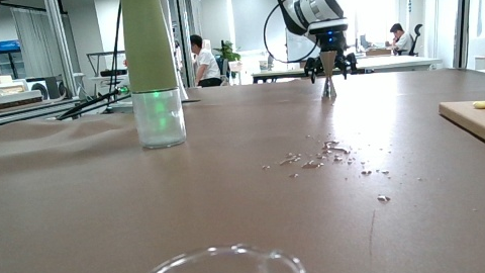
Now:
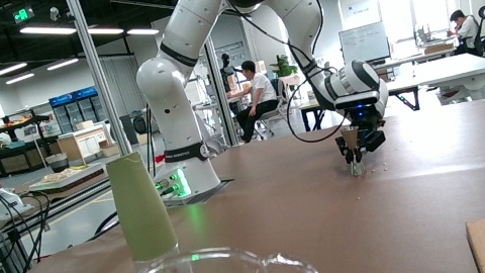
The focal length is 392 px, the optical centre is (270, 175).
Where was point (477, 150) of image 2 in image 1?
[432, 87]
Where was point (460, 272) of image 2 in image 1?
[440, 125]
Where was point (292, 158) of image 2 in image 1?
[256, 92]
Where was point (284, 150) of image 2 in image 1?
[246, 90]
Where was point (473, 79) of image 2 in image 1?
[412, 72]
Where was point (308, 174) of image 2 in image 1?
[277, 98]
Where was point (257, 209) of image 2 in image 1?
[232, 111]
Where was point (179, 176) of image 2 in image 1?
hidden
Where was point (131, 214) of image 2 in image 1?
[140, 40]
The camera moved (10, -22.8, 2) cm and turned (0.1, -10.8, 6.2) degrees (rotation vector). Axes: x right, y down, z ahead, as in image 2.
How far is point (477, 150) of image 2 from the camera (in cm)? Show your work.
Match in image 1: (432, 87)
Lens distortion: small
With the camera's turn undone = (432, 87) rotated by (-0.1, 10.8, -6.2) degrees = (515, 56)
Parallax in y = 56 − 150 = -94 px
Pixels from centre = 56 − 175 = -119 px
Depth = (focal length × move down − pixels from centre × move ahead) / parallax = (392 × (-22.8) − (-119) × 2) / (-94) = (-8937.6 − (-238)) / (-94) = -8699.6 / (-94) = 92.5 cm
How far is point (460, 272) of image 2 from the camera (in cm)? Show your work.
Match in image 1: (440, 125)
Lens distortion: small
With the camera's turn undone = (440, 125) rotated by (-0.1, 10.8, -6.2) degrees = (529, 96)
Parallax in y = 96 − 272 = -176 px
Pixels from centre = 96 − 175 = -79 px
Depth = (focal length × move down − pixels from centre × move ahead) / parallax = (392 × (-22.8) − (-79) × 2) / (-176) = (-8937.6 − (-158)) / (-176) = -8779.6 / (-176) = 49.9 cm
